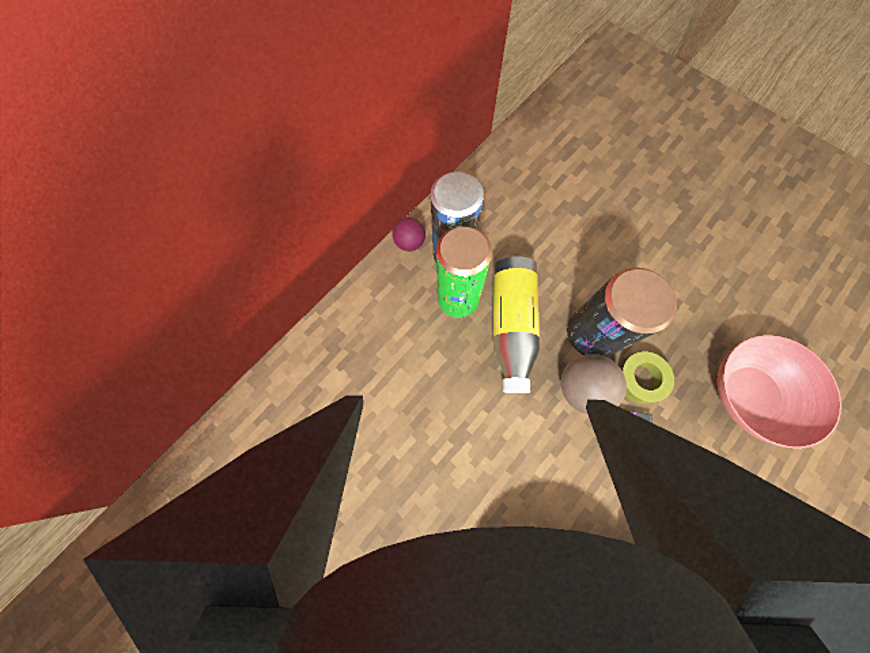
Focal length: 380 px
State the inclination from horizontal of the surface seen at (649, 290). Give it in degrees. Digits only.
0
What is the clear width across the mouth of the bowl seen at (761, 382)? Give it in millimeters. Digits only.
117
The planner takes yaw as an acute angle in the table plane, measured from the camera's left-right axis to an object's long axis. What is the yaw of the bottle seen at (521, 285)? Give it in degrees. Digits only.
87
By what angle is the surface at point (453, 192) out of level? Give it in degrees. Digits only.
0
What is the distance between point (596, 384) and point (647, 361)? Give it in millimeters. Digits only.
99
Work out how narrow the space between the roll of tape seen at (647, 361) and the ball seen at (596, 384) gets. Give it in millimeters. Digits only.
11
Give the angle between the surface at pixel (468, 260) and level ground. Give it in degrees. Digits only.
0
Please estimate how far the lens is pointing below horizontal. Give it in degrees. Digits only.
73
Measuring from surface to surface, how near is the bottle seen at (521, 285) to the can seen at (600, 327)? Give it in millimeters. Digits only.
40
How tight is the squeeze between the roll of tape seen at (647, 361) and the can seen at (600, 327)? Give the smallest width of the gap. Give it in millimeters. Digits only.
13
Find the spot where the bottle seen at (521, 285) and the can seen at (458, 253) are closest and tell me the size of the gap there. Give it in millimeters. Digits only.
15
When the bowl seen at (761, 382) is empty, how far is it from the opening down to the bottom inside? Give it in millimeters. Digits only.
38
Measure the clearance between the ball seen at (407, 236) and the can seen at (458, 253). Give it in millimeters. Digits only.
55
